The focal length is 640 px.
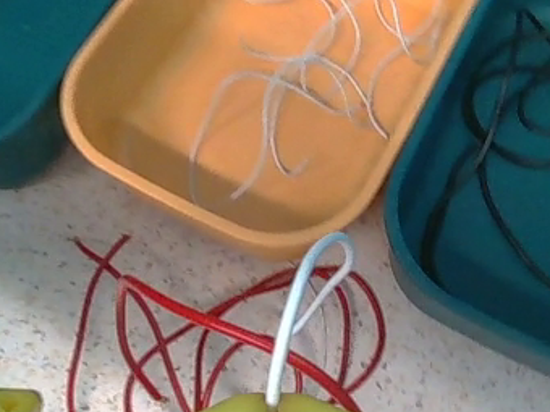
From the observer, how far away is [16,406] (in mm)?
152

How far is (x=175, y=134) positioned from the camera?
368 mm

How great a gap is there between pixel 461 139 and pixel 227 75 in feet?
0.47

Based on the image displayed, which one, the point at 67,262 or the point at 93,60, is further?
the point at 67,262

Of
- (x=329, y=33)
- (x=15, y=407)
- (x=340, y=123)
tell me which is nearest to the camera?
(x=15, y=407)

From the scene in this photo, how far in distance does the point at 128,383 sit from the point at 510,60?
0.28m

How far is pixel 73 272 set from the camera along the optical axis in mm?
339

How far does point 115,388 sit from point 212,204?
0.355ft

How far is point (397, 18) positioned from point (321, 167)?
0.12 m

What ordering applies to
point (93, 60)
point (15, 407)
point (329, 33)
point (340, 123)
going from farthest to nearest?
1. point (329, 33)
2. point (340, 123)
3. point (93, 60)
4. point (15, 407)

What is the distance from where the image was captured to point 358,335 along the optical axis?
1.067 feet

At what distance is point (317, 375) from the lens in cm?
27.4

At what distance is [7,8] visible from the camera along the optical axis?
0.41m

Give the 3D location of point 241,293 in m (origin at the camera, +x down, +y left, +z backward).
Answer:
(0.046, 0.017, -0.333)

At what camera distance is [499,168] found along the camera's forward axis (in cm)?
35.9

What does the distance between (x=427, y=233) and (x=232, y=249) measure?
4.16 inches

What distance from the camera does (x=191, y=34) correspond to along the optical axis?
0.39 metres

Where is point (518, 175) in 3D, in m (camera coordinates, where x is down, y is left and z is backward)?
(-0.017, -0.137, -0.357)

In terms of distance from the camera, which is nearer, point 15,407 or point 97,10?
point 15,407

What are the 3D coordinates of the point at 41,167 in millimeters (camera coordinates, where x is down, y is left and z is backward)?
(-22, 129, -347)

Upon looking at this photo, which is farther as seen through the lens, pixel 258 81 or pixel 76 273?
pixel 258 81

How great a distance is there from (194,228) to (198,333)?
0.179ft

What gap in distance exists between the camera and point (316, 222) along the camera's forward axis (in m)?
0.34
